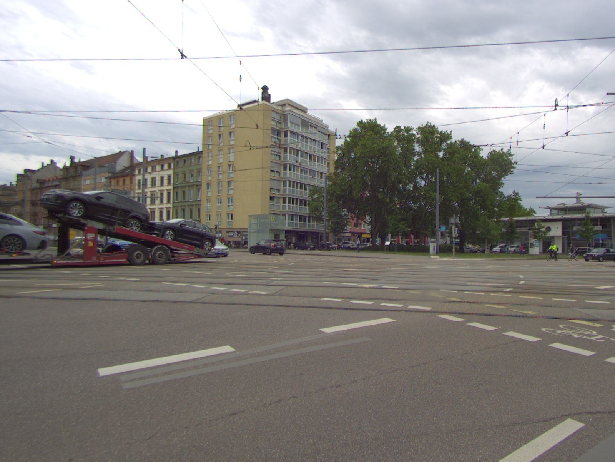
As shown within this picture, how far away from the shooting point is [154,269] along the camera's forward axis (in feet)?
49.6

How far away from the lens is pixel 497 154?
60988 millimetres

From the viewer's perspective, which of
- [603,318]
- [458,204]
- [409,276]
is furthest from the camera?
[458,204]

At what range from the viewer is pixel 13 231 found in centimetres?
1541

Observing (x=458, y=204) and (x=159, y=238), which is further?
(x=458, y=204)

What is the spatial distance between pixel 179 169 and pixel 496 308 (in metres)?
74.5

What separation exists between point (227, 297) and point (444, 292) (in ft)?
17.6

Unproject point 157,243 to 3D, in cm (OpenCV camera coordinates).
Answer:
(-777, 61, 2030)

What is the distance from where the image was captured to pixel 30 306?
7.27 meters

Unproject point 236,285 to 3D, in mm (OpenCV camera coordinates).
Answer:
(-1911, 1415, 10481)

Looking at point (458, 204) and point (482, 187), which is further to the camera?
point (458, 204)

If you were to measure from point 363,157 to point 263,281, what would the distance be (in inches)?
1669

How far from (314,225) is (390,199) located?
18.6 meters

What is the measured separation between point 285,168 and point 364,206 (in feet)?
49.4

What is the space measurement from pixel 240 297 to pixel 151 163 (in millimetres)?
79971

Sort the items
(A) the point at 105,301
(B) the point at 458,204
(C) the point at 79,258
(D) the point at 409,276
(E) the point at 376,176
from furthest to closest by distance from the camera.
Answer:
1. (B) the point at 458,204
2. (E) the point at 376,176
3. (C) the point at 79,258
4. (D) the point at 409,276
5. (A) the point at 105,301

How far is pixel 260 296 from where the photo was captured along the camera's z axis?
8480mm

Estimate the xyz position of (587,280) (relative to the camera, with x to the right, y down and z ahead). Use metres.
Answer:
(9.97, 1.70, 12.82)

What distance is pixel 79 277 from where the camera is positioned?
40.5 feet

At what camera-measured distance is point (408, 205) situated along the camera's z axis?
63.4 m

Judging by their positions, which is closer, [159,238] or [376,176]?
[159,238]

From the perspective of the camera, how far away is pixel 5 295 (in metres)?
8.31

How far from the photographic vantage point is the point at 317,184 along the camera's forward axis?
60.1 meters
